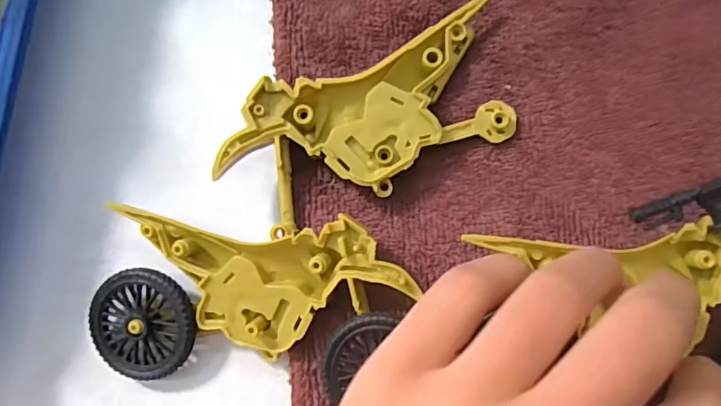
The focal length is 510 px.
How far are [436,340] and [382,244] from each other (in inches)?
2.36

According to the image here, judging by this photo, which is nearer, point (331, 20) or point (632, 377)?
point (632, 377)

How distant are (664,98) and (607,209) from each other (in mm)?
44

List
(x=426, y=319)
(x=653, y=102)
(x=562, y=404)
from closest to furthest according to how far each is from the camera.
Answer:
(x=562, y=404) < (x=426, y=319) < (x=653, y=102)

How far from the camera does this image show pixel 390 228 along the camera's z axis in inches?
6.96

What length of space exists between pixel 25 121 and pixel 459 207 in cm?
15.1

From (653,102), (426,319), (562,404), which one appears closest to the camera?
(562,404)

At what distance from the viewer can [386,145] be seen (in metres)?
0.171

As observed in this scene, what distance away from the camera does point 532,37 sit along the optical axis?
17.4 cm

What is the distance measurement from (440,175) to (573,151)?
4.7 cm

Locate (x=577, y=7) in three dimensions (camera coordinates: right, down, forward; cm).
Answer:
(7.6, -6.8, 17.4)

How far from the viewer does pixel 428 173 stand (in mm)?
178

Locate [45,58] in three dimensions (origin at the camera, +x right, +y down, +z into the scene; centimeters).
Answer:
(-10.8, -5.0, 18.3)

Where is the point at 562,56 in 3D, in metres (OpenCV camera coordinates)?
(0.072, -0.052, 0.175)

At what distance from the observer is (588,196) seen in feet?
0.557

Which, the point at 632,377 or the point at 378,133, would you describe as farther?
the point at 378,133

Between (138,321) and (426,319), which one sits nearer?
(426,319)

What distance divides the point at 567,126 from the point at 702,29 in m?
0.058

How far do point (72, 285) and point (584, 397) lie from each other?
0.579 ft

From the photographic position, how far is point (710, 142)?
6.57 inches

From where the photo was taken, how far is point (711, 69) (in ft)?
0.556

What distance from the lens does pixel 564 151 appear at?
0.172m

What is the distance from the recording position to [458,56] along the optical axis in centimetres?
17.5
